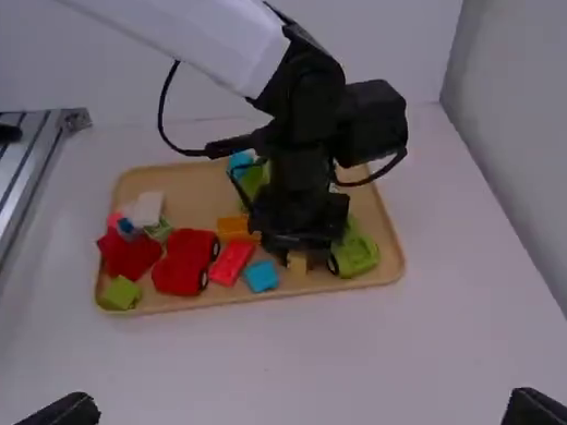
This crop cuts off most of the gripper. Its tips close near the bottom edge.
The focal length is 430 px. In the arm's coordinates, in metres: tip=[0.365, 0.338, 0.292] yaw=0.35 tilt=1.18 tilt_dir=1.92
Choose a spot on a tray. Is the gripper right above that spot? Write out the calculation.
Tray: at (290, 293)
Spot straight below the gripper: below the picture
Error right in the picture ~ -0.015 m
Error up in the picture ~ 0.269 m
Picture right, in the arm's axes = (cos(yaw), sin(yaw)) = (cos(0.35), sin(0.35)) = (0.939, 0.343)
Picture up, in the arm's axes = (-sin(yaw), cos(yaw)) = (-0.343, 0.939)
Move = error right * picture right + error up * picture up = -0.015 * (0.939, 0.343) + 0.269 * (-0.343, 0.939) = (-0.106, 0.247) m
New position = tip + move = (0.365, 0.338) + (-0.106, 0.247) = (0.259, 0.585) m
Length of the move = sqrt((-0.106)**2 + 0.247**2) = 0.269 m
Lined up (within 0.02 m)? 0.269 >= 0.02, so no
